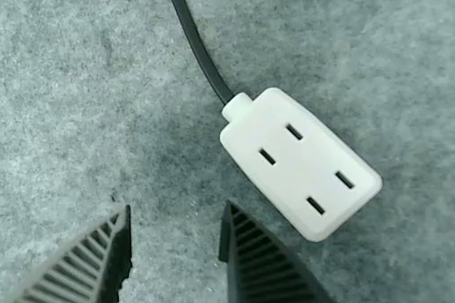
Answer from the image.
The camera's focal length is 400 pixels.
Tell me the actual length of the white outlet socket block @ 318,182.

Approximately 5.4 centimeters.

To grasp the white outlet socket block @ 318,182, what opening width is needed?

2.9 centimeters

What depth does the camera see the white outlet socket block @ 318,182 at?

12.8 centimeters.

